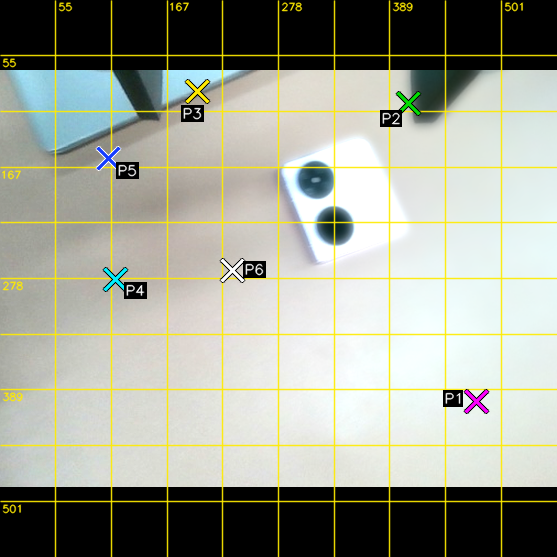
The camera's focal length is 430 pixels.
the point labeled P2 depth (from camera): 0.37 m
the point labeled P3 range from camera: 0.36 m
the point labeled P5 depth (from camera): 0.35 m
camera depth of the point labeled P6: 0.35 m
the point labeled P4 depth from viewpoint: 0.34 m
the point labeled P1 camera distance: 0.35 m
